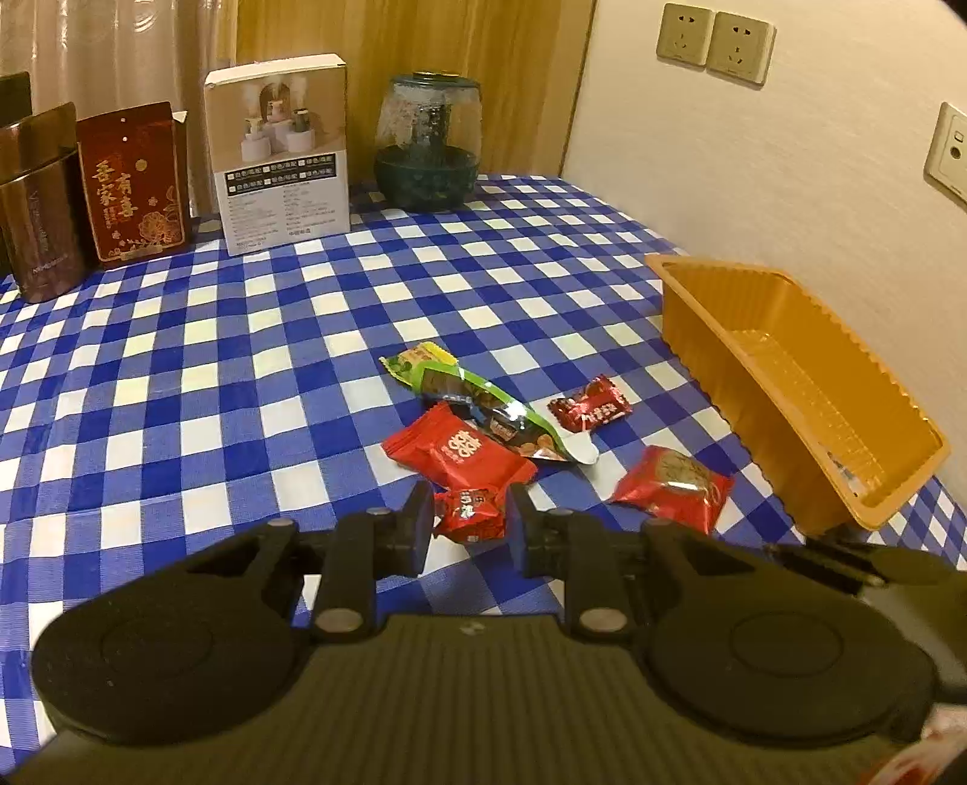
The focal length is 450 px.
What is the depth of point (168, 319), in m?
0.314
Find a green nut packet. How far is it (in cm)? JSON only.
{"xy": [489, 411], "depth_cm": 25.1}
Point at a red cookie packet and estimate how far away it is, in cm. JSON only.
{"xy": [671, 486], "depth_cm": 22.3}
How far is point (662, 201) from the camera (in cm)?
54.6
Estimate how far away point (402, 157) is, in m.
0.451
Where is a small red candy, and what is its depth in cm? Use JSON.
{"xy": [468, 512], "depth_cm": 14.7}
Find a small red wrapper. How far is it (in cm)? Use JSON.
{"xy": [589, 404], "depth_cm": 28.1}
